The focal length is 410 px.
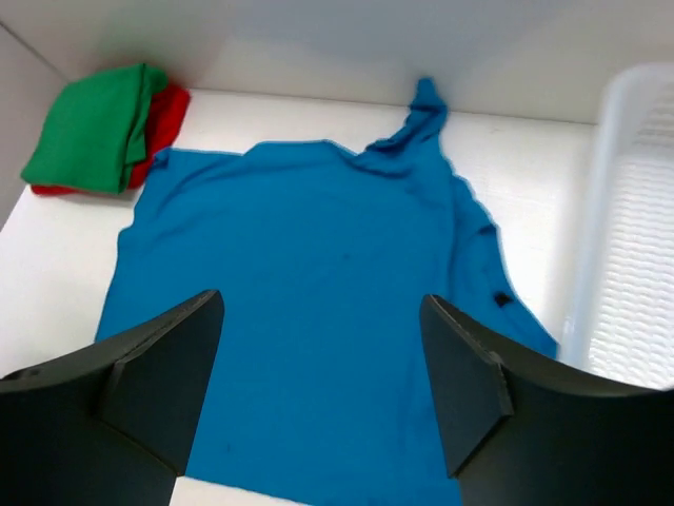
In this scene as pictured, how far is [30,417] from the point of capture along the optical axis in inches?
2.40

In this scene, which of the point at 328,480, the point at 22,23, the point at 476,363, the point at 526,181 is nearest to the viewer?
the point at 476,363

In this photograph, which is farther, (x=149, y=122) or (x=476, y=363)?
(x=149, y=122)

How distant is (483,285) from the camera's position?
474 mm

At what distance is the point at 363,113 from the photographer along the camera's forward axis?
602 mm

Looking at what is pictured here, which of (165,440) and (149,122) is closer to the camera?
(165,440)

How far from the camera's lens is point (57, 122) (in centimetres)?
68.7

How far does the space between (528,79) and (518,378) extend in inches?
19.43

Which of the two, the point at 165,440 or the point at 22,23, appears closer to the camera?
the point at 165,440

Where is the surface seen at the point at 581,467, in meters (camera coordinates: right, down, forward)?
(0.036, 0.031, 0.060)

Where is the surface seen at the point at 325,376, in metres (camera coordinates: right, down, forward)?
(-0.013, 0.138, 0.484)

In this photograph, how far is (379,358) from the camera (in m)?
0.475

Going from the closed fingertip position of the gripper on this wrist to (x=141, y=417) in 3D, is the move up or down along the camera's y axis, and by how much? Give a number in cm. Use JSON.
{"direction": "down", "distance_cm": 2.0}

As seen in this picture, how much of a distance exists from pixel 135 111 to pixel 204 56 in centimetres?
15.3

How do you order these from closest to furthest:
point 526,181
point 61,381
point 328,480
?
point 61,381 → point 328,480 → point 526,181

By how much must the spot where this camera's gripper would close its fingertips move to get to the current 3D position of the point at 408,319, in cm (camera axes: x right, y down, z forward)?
(8.9, 5.4, 33.3)

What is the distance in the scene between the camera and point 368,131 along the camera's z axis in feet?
1.941

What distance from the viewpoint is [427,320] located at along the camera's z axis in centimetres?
15.2

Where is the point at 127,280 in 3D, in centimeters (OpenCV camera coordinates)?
(-31.3, 3.2, 61.3)

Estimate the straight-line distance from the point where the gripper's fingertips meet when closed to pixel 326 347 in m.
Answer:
0.358

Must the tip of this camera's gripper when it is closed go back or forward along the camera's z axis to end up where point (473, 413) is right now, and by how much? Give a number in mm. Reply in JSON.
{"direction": "back", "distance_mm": 48}

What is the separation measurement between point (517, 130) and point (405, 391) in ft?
1.181

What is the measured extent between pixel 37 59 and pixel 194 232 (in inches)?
18.53

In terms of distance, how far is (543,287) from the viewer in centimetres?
45.5

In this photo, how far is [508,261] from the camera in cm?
47.6

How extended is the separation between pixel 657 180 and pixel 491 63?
9.15 inches

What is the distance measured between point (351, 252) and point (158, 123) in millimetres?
425
